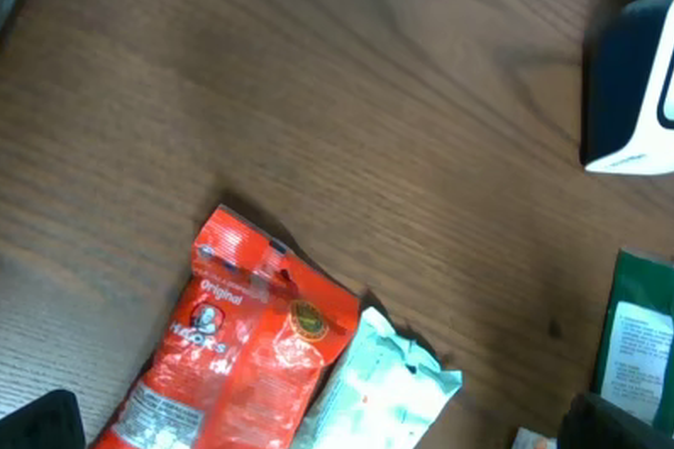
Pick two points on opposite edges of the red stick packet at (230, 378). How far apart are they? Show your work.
Physical size: about 9.0 cm
Edges: (162, 344), (303, 415)
Apparent size = sqrt((303 - 162)^2 + (415 - 344)^2) = 158 px
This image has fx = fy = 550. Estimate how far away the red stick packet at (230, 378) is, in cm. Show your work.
Distance from the camera = focal length * physical size / apparent size = 550 * 9.0 / 158 = 31.3 cm
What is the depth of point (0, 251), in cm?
30.0
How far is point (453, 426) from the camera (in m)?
0.385
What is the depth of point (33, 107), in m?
0.305
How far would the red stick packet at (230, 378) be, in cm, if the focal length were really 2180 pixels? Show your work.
Distance from the camera = focal length * physical size / apparent size = 2180 * 9.0 / 158 = 124.2 cm
